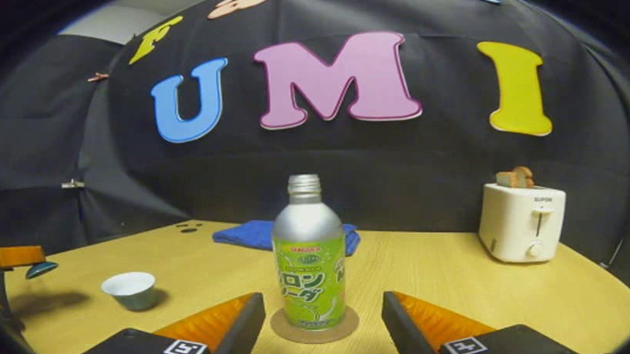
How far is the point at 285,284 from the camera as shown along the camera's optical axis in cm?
18.7

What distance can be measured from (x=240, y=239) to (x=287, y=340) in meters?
0.325

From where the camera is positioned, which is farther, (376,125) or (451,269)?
(376,125)

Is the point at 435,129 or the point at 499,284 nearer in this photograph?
the point at 499,284

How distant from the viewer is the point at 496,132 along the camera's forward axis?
1.296 ft

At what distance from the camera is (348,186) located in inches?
21.49

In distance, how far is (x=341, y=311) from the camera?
0.643 ft

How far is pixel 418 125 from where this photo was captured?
1.515ft

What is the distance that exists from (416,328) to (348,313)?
156 millimetres

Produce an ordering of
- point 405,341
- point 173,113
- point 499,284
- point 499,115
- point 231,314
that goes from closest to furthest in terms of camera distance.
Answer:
point 405,341, point 231,314, point 499,284, point 499,115, point 173,113

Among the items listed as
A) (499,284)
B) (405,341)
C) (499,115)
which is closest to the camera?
(405,341)

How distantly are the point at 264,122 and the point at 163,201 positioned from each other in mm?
521

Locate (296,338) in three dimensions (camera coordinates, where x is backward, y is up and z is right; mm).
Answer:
(-169, -168, -19)

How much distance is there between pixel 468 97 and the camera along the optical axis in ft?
1.319

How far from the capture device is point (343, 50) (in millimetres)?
465

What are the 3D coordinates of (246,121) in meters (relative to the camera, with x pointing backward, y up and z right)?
(-0.576, 0.171, -0.177)

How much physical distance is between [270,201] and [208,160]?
0.767 feet

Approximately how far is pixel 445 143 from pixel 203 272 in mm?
556

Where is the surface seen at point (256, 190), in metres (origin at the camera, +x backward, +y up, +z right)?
(-0.619, -0.037, -0.156)

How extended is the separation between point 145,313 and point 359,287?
0.970 ft

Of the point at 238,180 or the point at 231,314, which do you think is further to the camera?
the point at 238,180

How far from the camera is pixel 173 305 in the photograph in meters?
0.212

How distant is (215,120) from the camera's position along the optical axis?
1.940ft
